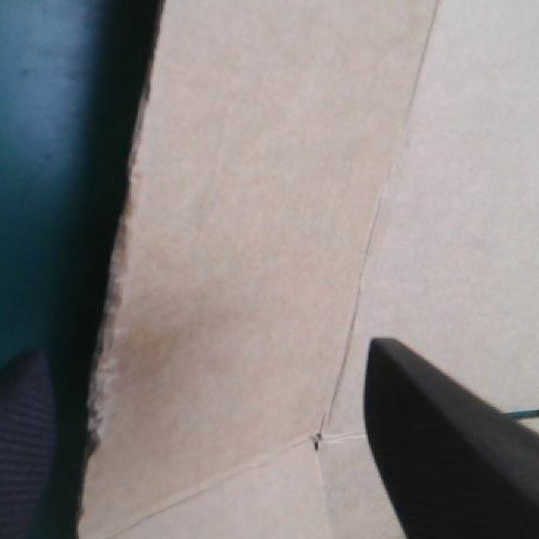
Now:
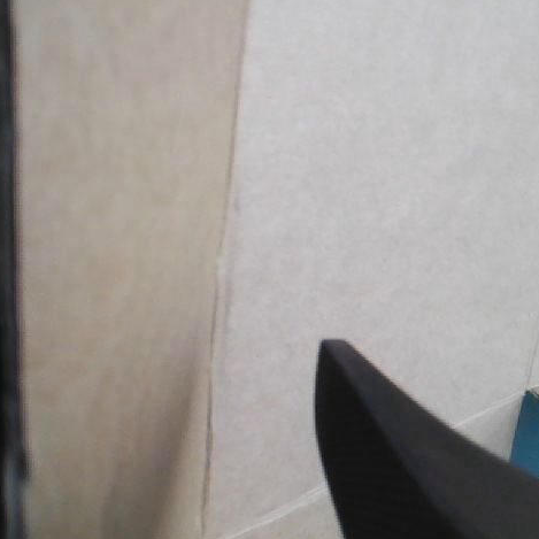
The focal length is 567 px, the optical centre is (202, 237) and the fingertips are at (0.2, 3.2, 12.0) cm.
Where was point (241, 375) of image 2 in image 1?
[384, 293]
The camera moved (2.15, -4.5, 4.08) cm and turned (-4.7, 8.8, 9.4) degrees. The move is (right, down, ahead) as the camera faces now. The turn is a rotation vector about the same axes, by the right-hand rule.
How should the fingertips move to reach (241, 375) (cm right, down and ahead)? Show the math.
Same point in image 1: (384, 293)
Lens distortion: small
With the camera's turn undone = (384, 293) rotated by (4.7, -8.8, -9.4) degrees = (294, 223)
Parallax in y = 223 - 375 = -152 px
Pixels from centre = 223 - 237 = -14 px
Depth = (focal length · move down - pixels from centre · move ahead) / parallax = (567 · (-4.5) - (-14) · 4.08) / (-152) = (-2551.5 - (-57.12)) / (-152) = -2494.38 / (-152) = 16.4 cm
Right of the camera = (x - centre x) · depth / focal length = (241 - 202) · 16.4 / 567 = 1.1 cm
Down from the camera = (y - centre y) · depth / focal length = (375 - 237) · 16.4 / 567 = 4.0 cm
From the fingertips = (right, down, depth) - fingertips = (1.1, 4.0, 16.4) - (0.2, 3.2, 12.0) = (0.9, 0.8, 4.4) cm
Between the fingers? no
